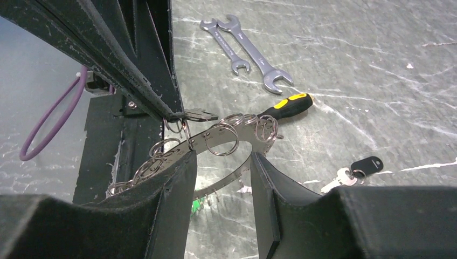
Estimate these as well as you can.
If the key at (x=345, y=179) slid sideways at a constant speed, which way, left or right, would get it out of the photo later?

left

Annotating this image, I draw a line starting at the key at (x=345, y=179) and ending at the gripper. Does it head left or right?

left

